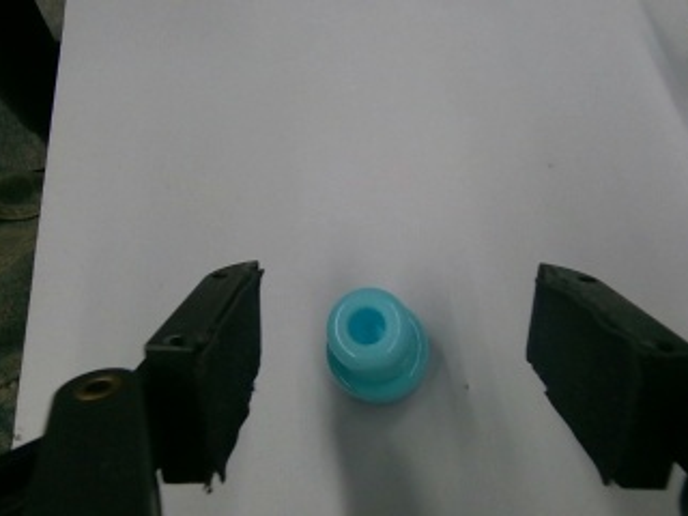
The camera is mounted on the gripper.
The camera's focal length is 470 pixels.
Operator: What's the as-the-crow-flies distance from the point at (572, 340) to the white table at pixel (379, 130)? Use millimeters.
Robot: 101 millimeters
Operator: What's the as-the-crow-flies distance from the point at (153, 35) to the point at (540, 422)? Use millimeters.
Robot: 198 millimeters
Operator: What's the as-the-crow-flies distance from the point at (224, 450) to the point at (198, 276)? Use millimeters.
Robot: 84 millimeters
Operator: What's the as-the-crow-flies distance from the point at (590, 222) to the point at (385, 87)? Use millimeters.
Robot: 82 millimeters
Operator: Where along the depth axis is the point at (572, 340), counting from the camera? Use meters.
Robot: 0.08 meters
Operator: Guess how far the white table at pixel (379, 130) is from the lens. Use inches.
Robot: 6 inches
